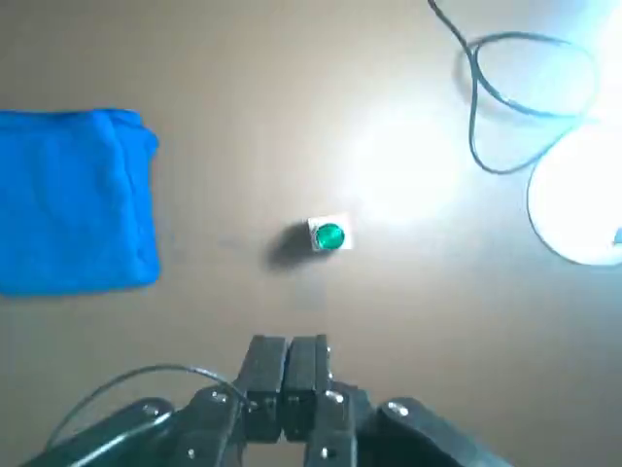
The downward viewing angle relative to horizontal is 84°.
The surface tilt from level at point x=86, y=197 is 1°.
